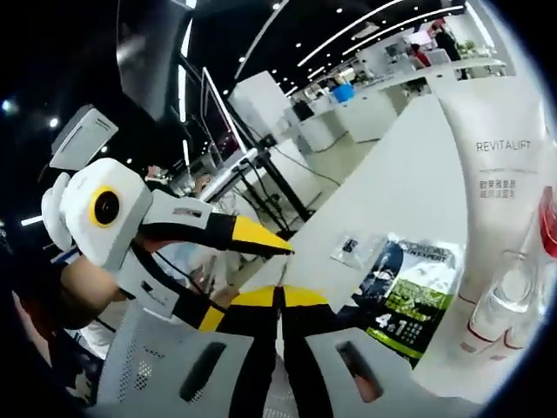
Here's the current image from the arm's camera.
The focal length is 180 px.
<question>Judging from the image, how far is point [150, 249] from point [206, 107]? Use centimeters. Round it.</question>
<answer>49 centimeters or so.</answer>
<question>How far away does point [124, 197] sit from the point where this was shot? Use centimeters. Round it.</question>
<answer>That's 10 centimeters.</answer>
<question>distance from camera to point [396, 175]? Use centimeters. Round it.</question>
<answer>Close to 33 centimeters.</answer>
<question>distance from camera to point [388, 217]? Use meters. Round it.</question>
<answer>Close to 0.26 meters.</answer>
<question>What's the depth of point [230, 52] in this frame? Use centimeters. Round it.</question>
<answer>It's about 252 centimeters away.</answer>
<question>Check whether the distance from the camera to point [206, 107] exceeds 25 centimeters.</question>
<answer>yes</answer>
